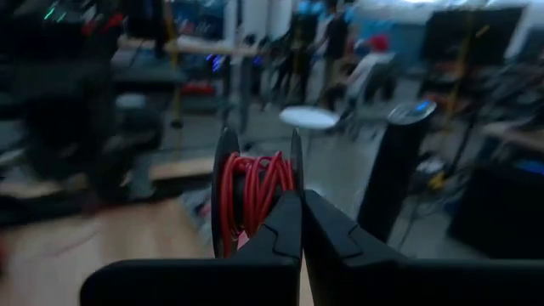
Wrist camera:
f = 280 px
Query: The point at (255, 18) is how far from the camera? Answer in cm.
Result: It's 456.0 centimeters away.
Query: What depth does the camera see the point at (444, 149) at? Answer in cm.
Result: Depth: 257.6 centimeters.
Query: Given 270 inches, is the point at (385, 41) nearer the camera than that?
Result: Yes.
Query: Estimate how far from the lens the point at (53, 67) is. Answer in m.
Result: Around 0.246 meters.
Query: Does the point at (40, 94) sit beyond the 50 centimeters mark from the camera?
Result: No.
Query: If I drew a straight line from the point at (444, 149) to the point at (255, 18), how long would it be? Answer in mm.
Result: About 3527 millimeters.
